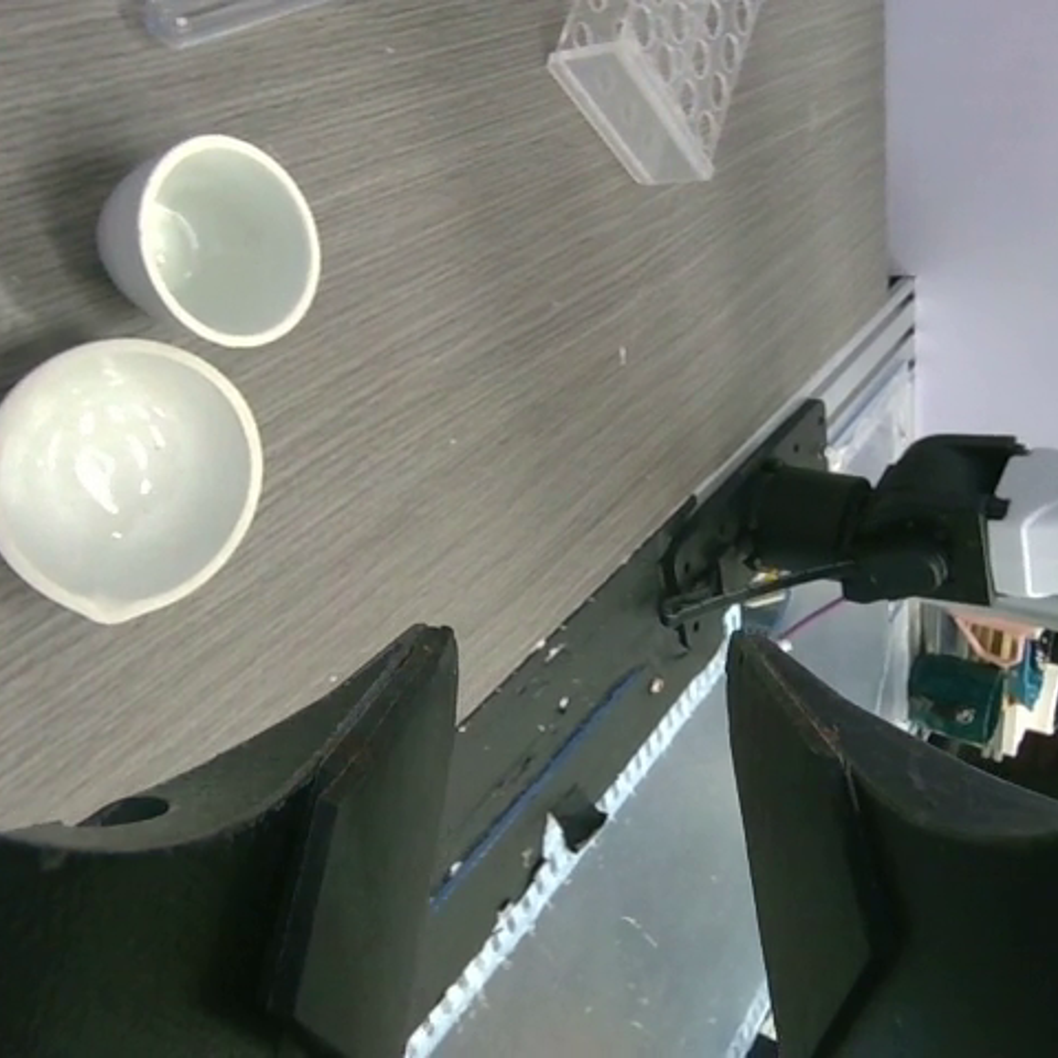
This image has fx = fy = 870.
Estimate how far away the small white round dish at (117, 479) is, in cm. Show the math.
Physical size ≈ 6.4 cm
Edges: (40, 592), (197, 357)
Size in the image = √((197 − 40)² + (592 − 357)²) = 283 px
Distance = focal length × physical size ÷ size in the image = 870 × 6.4 ÷ 283 = 19.7 cm
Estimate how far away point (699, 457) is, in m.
0.470
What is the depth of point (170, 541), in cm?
21.8
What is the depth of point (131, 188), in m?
0.182
